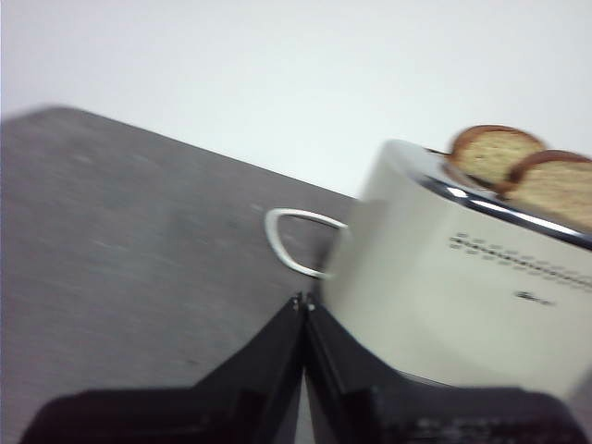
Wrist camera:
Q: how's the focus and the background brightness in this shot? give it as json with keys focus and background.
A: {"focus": "soft, a bit blurry", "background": "bright white"}
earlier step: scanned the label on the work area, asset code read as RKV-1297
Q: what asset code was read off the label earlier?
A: RKV-1297
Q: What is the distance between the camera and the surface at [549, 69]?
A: About 73.4cm from the camera.
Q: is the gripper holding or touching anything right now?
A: it doesn't seem to be holding anything.
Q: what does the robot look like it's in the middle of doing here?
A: probably a toasting bread task
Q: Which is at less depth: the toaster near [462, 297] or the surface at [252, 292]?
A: The toaster near [462, 297] sits closer.
